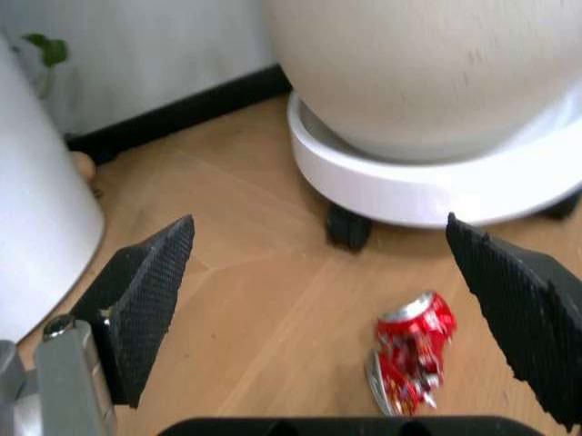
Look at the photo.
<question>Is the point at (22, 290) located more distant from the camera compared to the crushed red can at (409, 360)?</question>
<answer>Yep.</answer>
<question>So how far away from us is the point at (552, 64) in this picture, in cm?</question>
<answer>23.7cm.</answer>
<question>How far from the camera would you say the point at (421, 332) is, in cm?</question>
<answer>27.0cm.</answer>
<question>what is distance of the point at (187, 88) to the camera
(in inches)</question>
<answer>30.3in.</answer>
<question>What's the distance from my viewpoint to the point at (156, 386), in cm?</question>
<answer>35.1cm.</answer>
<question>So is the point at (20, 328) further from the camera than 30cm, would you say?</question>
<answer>Yep.</answer>
